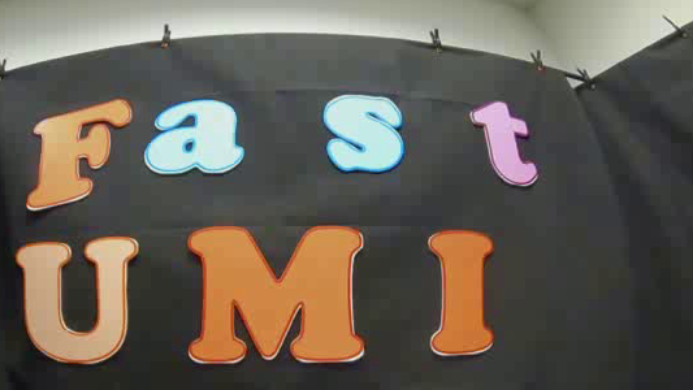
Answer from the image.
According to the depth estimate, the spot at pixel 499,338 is 906 mm from the camera.
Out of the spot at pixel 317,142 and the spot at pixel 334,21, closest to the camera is the spot at pixel 317,142.
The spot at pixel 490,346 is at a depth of 894 mm.
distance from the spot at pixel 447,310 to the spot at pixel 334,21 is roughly 1015 mm
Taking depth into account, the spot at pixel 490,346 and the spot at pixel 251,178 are 716 mm apart.
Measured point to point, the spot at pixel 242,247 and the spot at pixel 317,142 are 351 mm apart.
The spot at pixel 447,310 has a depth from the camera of 902 mm.
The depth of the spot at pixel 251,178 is 944 mm.
